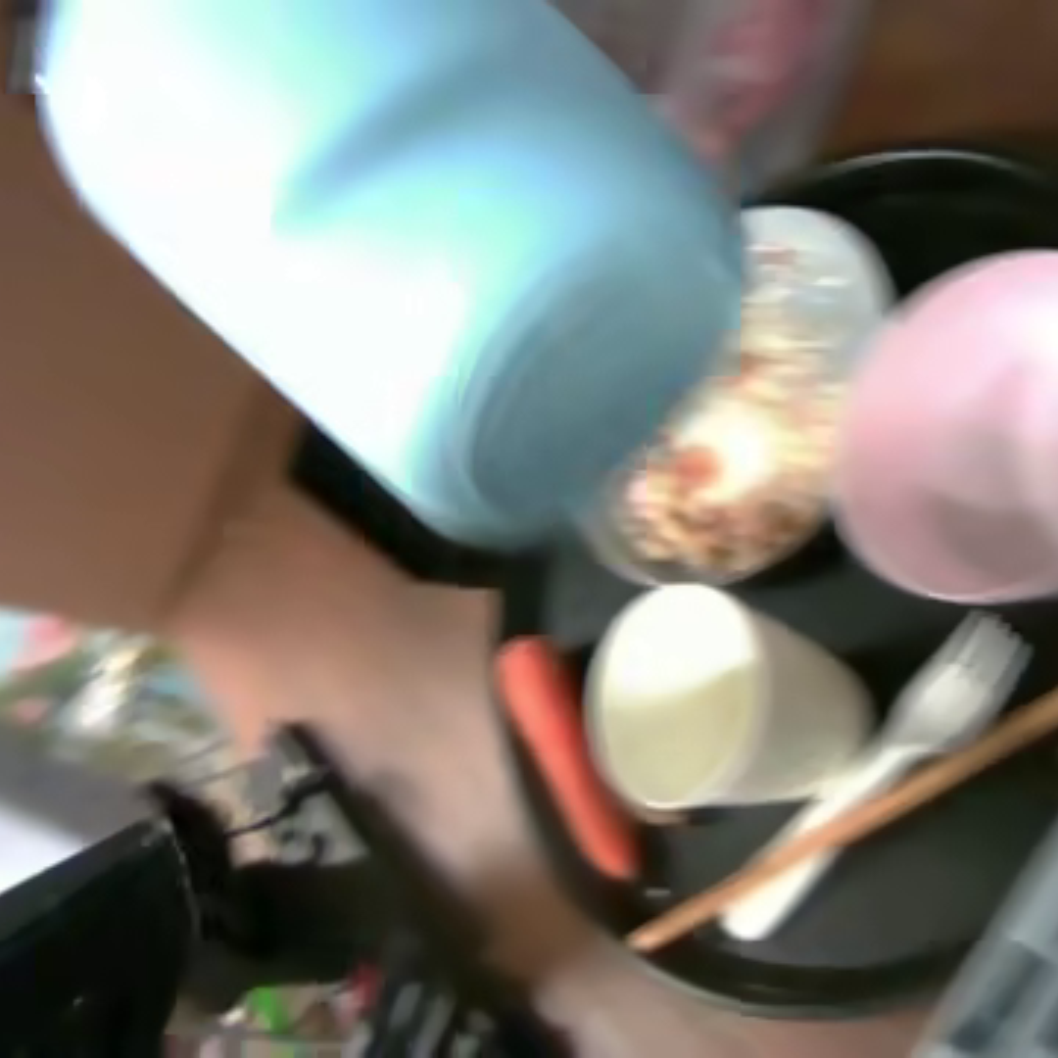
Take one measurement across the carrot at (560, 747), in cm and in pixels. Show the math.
Actual size ≈ 12.7 cm
Edges: (514, 639), (617, 880)
Apparent size = √((617 − 514)² + (880 − 639)²) = 262 px
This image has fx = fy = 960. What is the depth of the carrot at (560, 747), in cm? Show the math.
Depth = focal length × actual size ÷ apparent size = 960 × 12.7 ÷ 262 = 46.5 cm
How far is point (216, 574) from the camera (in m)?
0.881
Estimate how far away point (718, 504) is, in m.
0.436
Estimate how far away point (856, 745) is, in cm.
35.9
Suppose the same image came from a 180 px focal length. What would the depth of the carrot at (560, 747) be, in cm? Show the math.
Depth = focal length × actual size ÷ apparent size = 180 × 12.7 ÷ 262 = 8.7 cm
